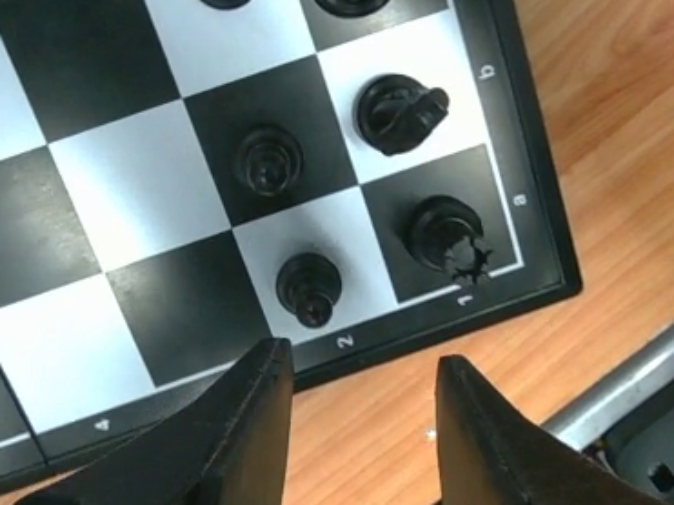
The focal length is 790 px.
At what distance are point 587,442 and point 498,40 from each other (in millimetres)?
121

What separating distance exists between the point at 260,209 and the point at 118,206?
32mm

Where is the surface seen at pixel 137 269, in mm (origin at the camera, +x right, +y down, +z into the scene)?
(-47, 4, 186)

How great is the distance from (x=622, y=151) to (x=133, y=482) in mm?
166

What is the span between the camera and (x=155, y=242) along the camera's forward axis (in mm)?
184

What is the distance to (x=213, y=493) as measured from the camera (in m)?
0.078

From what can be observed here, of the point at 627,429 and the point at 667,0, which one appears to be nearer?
the point at 667,0

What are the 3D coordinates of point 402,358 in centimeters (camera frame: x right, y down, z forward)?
(1.8, 2.9, 21.6)

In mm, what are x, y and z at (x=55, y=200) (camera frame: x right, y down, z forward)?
(-64, -12, 180)

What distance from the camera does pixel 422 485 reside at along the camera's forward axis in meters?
0.226

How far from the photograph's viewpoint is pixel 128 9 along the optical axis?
0.171 metres

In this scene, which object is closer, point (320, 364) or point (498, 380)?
point (320, 364)

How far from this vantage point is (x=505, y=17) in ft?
0.586

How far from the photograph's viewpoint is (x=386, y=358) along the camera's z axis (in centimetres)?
19.8

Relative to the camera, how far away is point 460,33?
178mm

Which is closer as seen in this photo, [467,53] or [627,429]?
[467,53]

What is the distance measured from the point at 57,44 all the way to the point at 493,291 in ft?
0.380

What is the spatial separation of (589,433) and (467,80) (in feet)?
0.368

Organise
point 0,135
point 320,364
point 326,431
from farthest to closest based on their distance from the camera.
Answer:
1. point 326,431
2. point 320,364
3. point 0,135

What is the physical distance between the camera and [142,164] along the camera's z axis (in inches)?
7.06

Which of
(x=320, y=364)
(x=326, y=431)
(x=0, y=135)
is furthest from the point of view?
(x=326, y=431)

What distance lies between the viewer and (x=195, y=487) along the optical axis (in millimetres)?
80

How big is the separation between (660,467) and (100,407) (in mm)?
160
